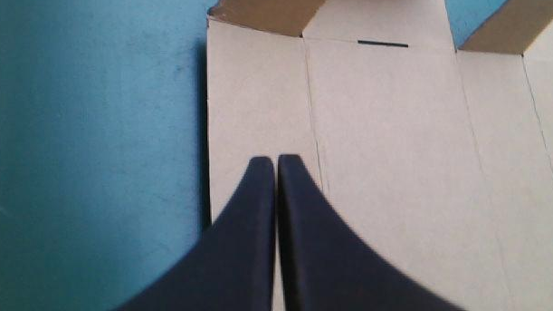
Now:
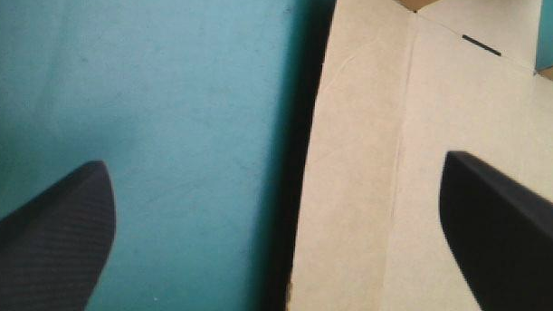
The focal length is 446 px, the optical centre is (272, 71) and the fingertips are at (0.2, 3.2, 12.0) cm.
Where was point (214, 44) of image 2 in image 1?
[118, 113]
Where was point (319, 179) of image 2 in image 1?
[227, 191]
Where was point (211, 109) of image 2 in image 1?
[125, 161]
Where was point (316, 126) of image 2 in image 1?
[213, 151]
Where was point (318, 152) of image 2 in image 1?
[220, 171]
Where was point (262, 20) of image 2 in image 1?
[156, 83]
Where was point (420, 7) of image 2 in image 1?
[301, 31]
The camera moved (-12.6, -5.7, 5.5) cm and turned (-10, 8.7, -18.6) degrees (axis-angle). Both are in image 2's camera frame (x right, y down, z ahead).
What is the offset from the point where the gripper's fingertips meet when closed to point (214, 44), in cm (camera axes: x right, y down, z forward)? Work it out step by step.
Match in image 1: (118, 113)
Lens distortion: small
With the camera's turn undone = (118, 113) rotated by (10, -8.7, 18.6) degrees = (44, -31)
Parallax in x = 44 - 214 = -170 px
Pixels from centre = 44 - 272 = -228 px
Depth = (focal length × move right - pixels from centre × move ahead) / parallax = (446 × (-12.6) - (-228) × 5.5) / (-170) = (-5619.6 - (-1254)) / (-170) = -4365.6 / (-170) = 25.7 cm
Right of the camera = (x - centre x) × depth / focal length = (214 - 272) × 25.7 / 446 = -3.3 cm
Down from the camera = (y - centre y) × depth / focal length = (44 - 71) × 25.7 / 446 = -1.6 cm
Offset = (right, down, depth) - fingertips = (-3.3, -1.6, 25.7) - (0.2, 3.2, 12.0) = (-3.5, -4.8, 13.7) cm
Between the fingers? no
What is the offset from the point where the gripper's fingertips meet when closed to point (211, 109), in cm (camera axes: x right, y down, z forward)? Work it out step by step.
Match in image 1: (125, 161)
Lens distortion: small
With the camera's turn undone = (125, 161) rotated by (10, -8.7, 18.6) degrees = (38, 21)
Parallax in x = 38 - 211 = -173 px
Pixels from centre = 38 - 272 = -234 px
Depth = (focal length × move right - pixels from centre × move ahead) / parallax = (446 × (-12.6) - (-234) × 5.5) / (-173) = (-5619.6 - (-1287)) / (-173) = -4332.6 / (-173) = 25.0 cm
Right of the camera = (x - centre x) × depth / focal length = (211 - 272) × 25.0 / 446 = -3.4 cm
Down from the camera = (y - centre y) × depth / focal length = (109 - 71) × 25.0 / 446 = 2.1 cm
Offset = (right, down, depth) - fingertips = (-3.4, 2.1, 25.0) - (0.2, 3.2, 12.0) = (-3.6, -1.1, 13.0) cm
Between the fingers? no
